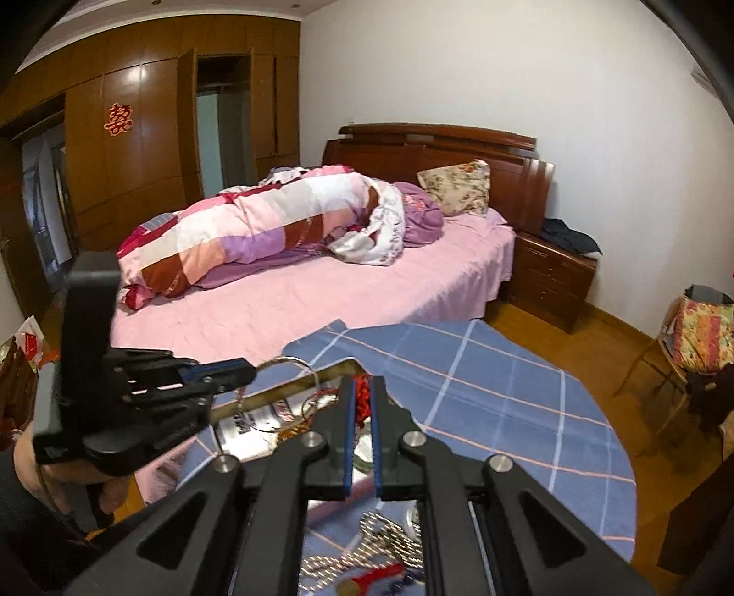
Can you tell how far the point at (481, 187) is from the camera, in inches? 58.6
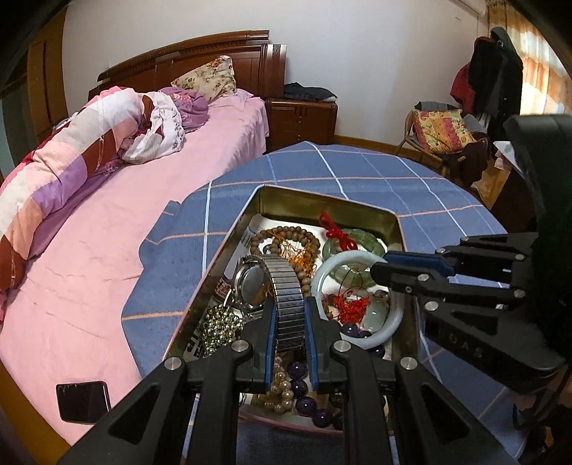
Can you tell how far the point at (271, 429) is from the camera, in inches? 4.2
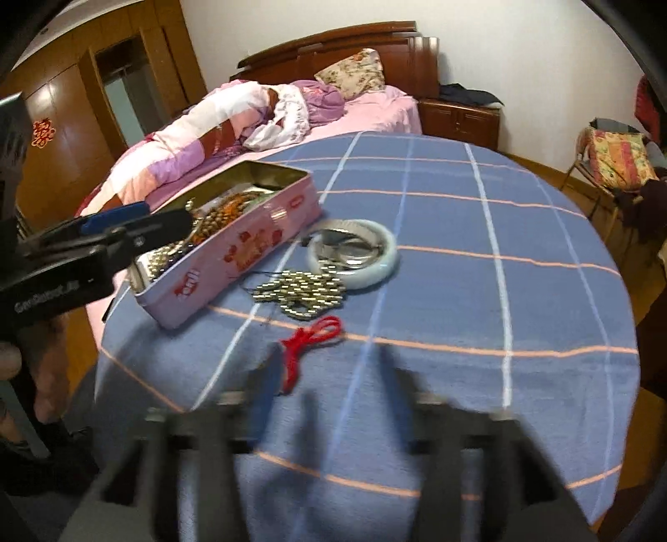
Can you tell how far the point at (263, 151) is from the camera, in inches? 35.7
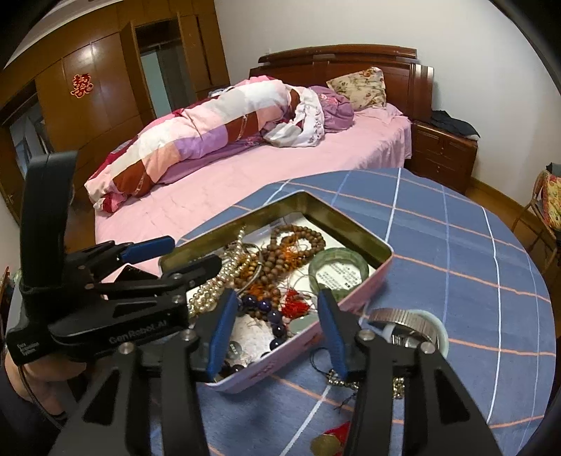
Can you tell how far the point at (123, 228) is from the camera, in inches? 25.2
